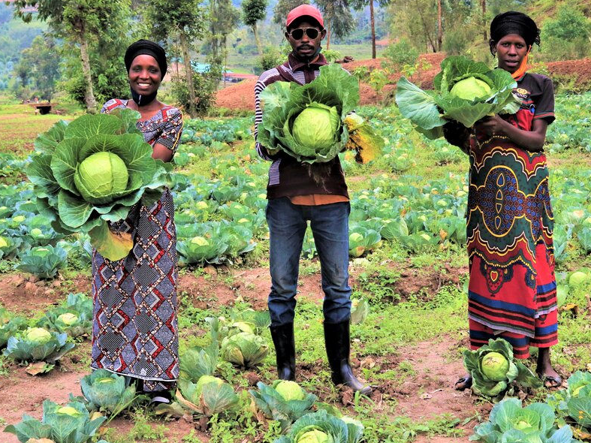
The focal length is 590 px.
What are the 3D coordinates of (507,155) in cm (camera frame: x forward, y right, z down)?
(295, 106, -33)

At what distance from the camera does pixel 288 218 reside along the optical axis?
9.94 ft

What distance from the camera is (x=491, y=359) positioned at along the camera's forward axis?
118 inches

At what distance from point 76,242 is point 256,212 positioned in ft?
7.60

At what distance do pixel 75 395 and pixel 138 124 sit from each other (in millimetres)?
1624

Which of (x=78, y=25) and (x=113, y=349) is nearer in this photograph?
(x=113, y=349)

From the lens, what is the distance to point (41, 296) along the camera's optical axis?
506 centimetres

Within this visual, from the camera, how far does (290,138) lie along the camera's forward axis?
9.05ft

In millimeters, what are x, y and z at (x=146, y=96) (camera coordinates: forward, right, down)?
(3030, -761, -637)

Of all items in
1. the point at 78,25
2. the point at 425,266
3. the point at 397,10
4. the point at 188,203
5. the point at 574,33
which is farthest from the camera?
the point at 397,10

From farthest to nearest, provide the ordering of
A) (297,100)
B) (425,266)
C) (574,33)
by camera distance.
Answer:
1. (574,33)
2. (425,266)
3. (297,100)

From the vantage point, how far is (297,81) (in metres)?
3.01

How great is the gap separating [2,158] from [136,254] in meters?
10.1

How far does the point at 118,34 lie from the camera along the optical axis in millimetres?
21760

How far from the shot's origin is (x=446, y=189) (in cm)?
801

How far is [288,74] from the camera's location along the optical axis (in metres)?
3.00

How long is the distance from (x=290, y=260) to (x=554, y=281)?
140 cm

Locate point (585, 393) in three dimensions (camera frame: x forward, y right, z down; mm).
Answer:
(2782, 1370, 811)

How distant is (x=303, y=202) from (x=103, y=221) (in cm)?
96

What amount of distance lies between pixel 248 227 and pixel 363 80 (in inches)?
898

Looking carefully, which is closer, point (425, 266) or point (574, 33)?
point (425, 266)

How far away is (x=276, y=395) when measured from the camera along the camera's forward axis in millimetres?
2858
